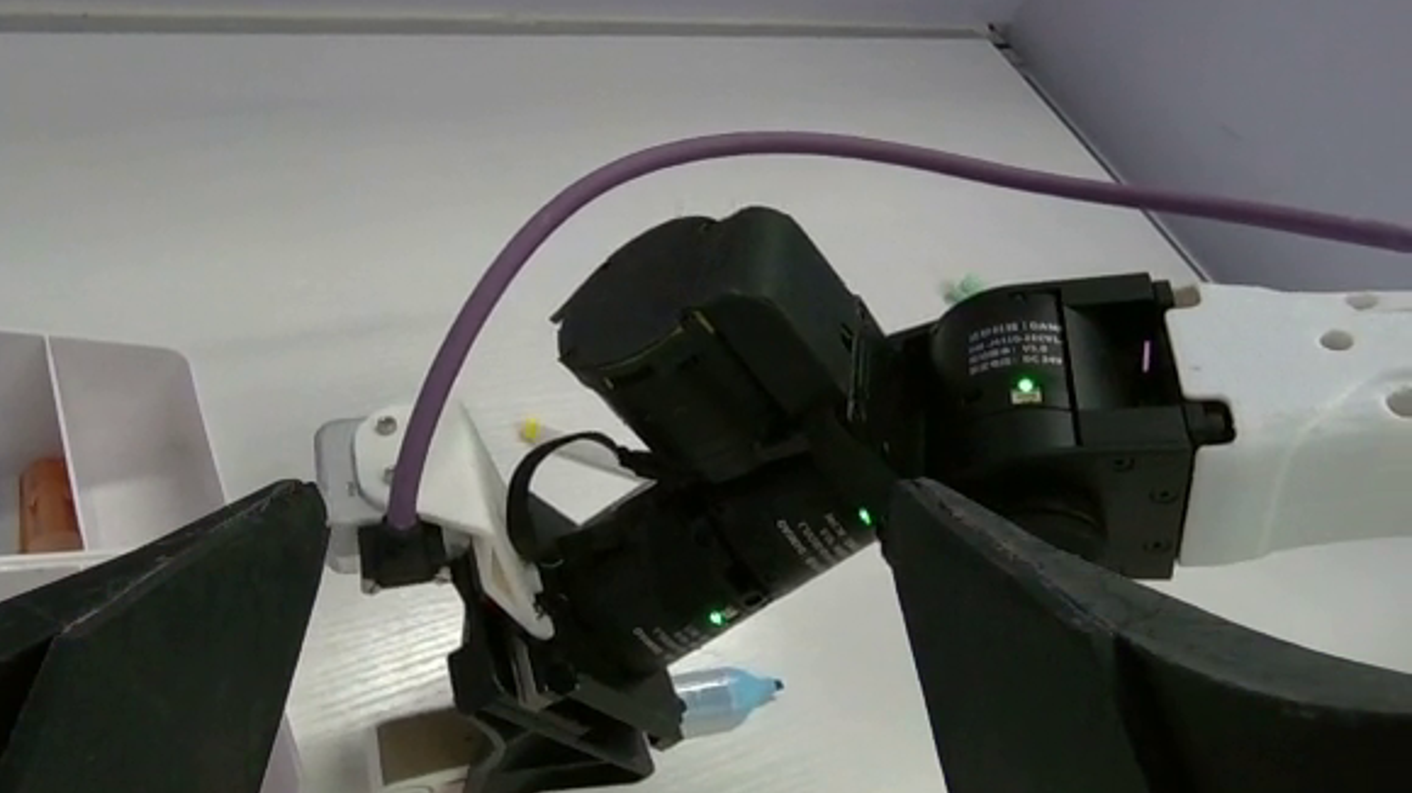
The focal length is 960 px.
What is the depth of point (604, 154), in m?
0.64
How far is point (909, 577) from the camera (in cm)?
14.1
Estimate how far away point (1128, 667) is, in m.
0.08
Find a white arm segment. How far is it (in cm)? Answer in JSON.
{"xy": [1310, 368], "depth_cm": 22.8}
